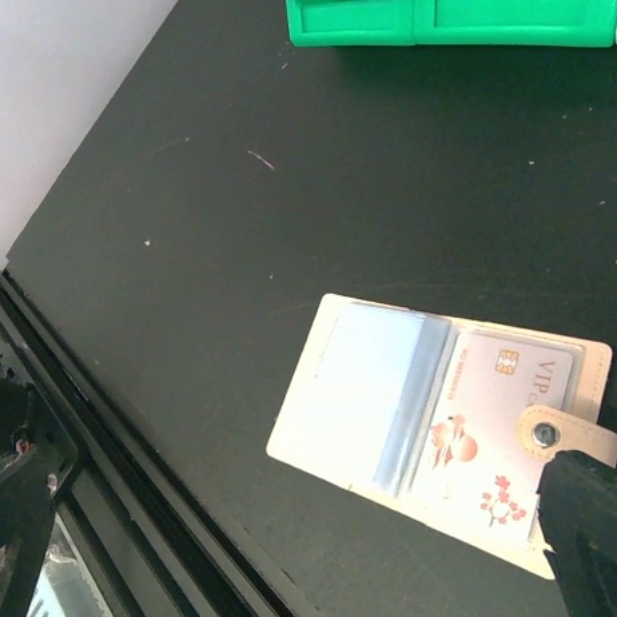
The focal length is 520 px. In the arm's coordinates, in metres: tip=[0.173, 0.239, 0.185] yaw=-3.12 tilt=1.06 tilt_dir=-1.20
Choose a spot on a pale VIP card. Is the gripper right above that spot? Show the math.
Pale VIP card: at (477, 480)
Going straight down, the gripper lands at: (506, 541)
Gap right in the picture ≈ -0.007 m
Gap up in the picture ≈ 0.026 m
Picture right, in the arm's axes = (cos(yaw), sin(yaw)) = (cos(-3.12), sin(-3.12)) = (-1.000, -0.022)
Picture up, in the arm's axes = (-sin(yaw), cos(yaw)) = (0.022, -1.000)
Move = gap right * picture right + gap up * picture up = -0.007 * (-1.000, -0.022) + 0.026 * (0.022, -1.000) = (0.008, -0.026) m
Goal = tip + move = (0.173, 0.239) + (0.008, -0.026) = (0.181, 0.213) m
Distance to move = sqrt(0.008^2 + (-0.026)^2) = 0.027 m
Lined up (within 0.02 m)? 0.027 >= 0.02, so no
